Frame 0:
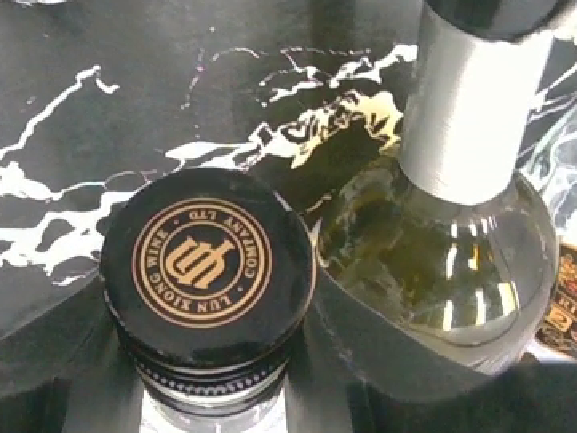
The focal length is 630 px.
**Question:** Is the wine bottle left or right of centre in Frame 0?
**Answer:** Right

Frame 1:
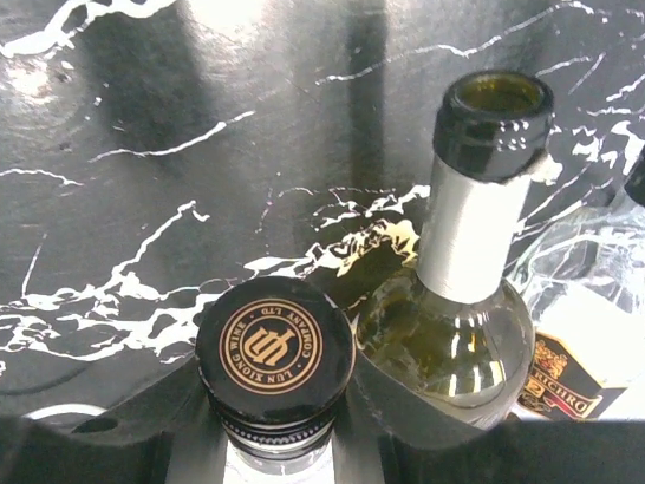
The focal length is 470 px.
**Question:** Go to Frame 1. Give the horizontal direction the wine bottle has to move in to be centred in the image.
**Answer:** Left

